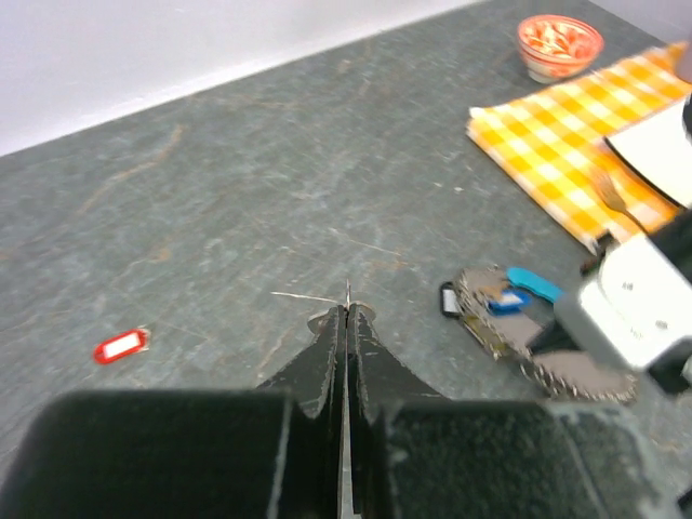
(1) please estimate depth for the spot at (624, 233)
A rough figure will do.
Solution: 466 millimeters
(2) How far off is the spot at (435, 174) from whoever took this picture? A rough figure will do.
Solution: 526 millimeters
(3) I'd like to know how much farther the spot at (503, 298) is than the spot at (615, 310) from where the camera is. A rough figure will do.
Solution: 223 millimeters
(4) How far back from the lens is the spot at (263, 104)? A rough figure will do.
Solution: 604 millimeters
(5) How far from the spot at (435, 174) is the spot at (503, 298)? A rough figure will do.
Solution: 195 millimeters
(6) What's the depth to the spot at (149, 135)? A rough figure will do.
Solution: 571 millimeters
